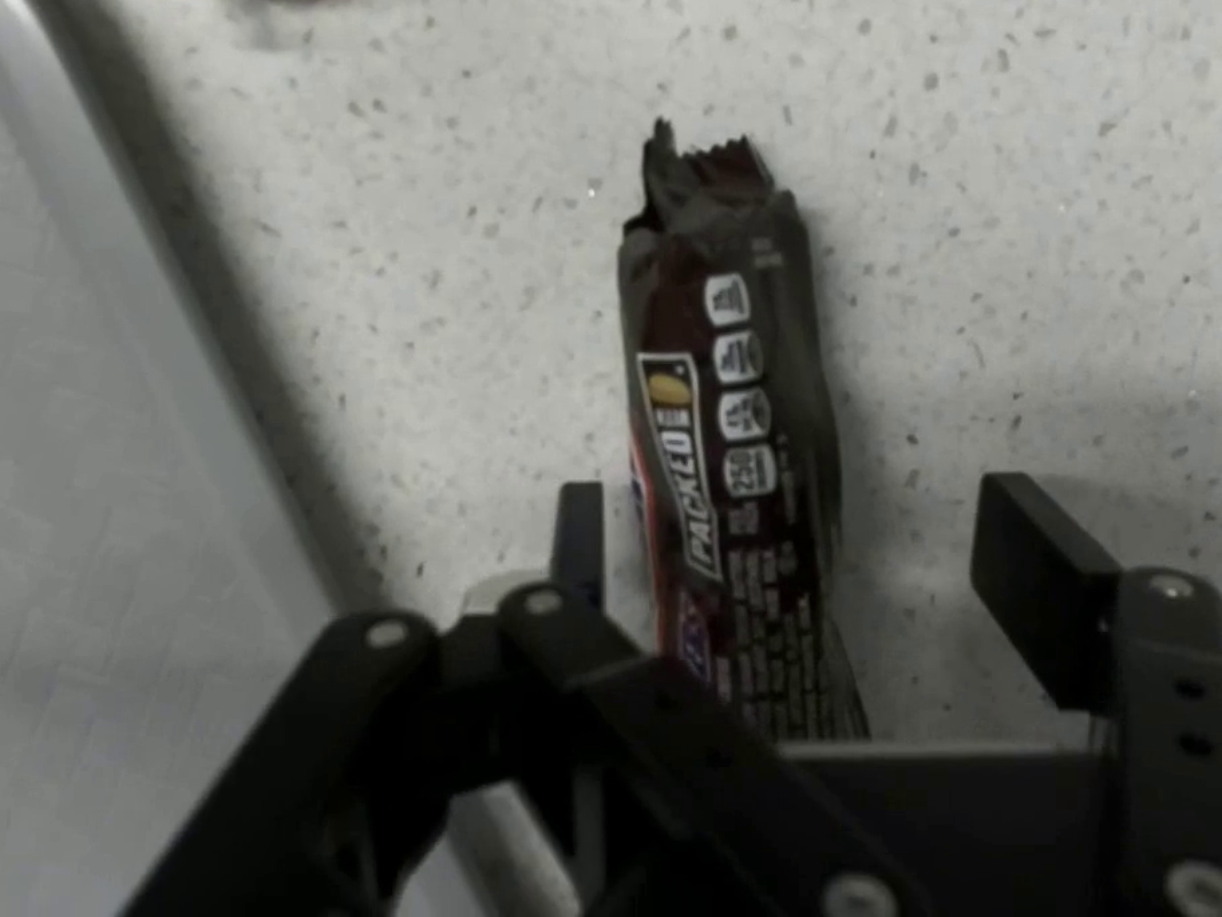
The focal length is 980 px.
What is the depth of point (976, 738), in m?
0.189
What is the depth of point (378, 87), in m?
0.163
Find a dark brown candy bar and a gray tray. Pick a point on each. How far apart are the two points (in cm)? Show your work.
Dark brown candy bar: pixel (734, 430), depth: about 14.4 cm
Gray tray: pixel (44, 597), depth: about 17.8 cm
Difference across the image: about 12.5 cm
Depth difference = 17.8 - 14.4 = 3.4 cm
Total distance = sqrt(difference across the image^2 + depth difference^2) = sqrt(12.5^2 + 3.4^2) = 13.0 cm
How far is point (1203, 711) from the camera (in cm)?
8.8
